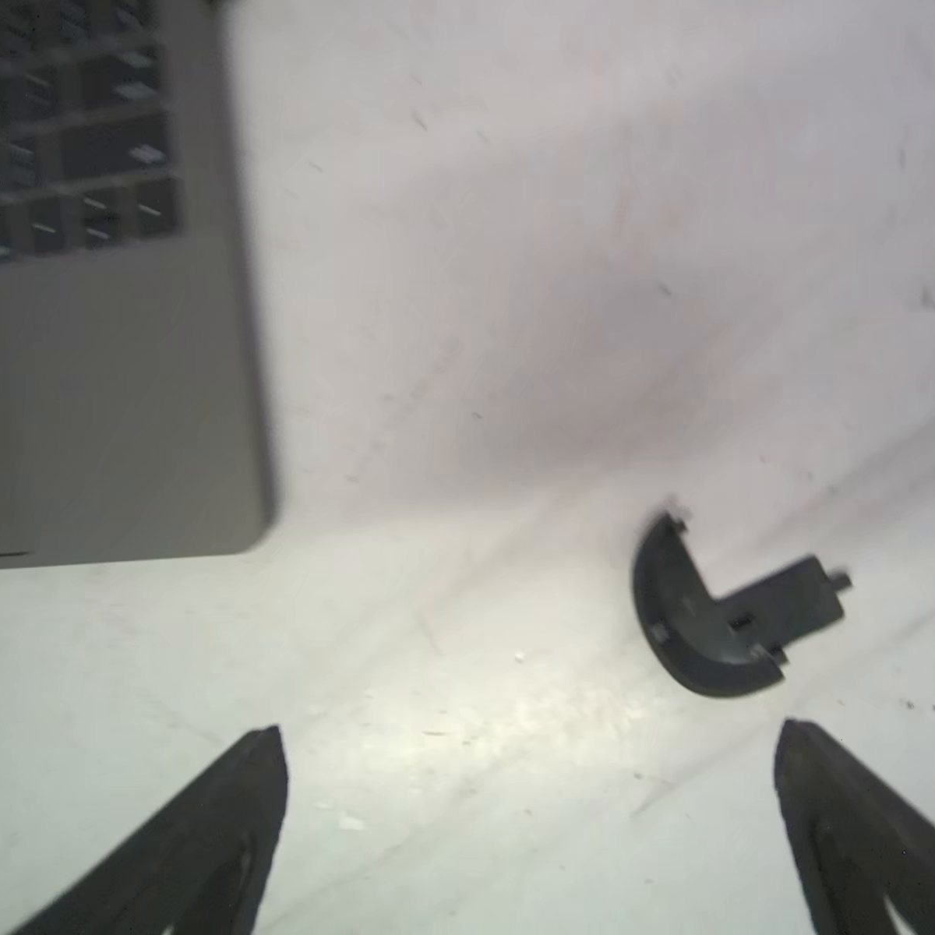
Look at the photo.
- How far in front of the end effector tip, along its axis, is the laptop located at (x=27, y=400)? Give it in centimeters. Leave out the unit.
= 10.0
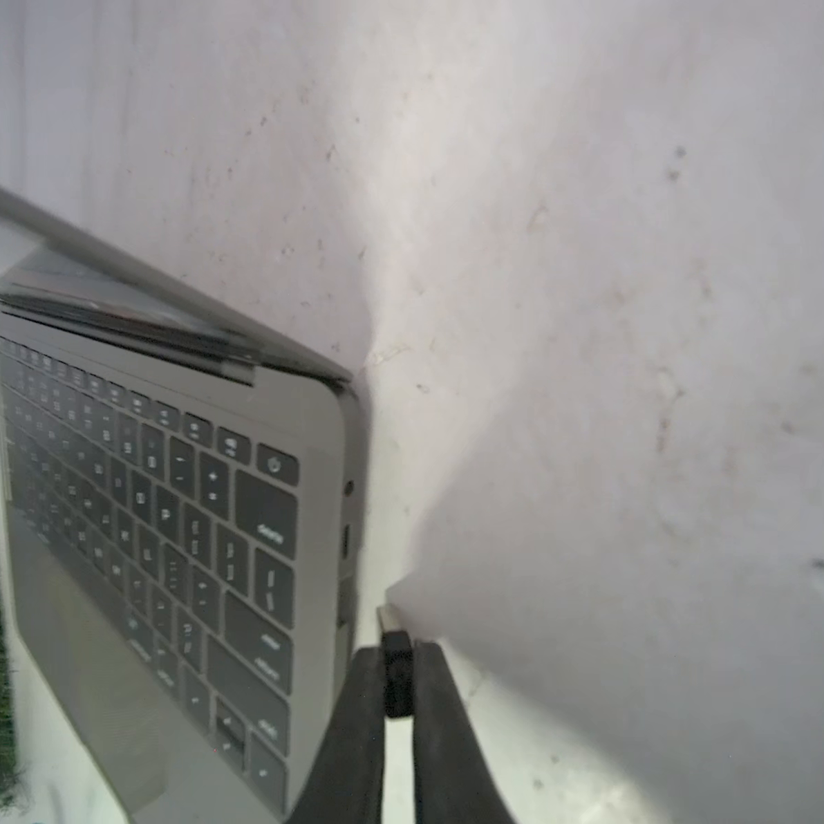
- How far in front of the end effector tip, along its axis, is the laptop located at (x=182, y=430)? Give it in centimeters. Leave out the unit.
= 6.3
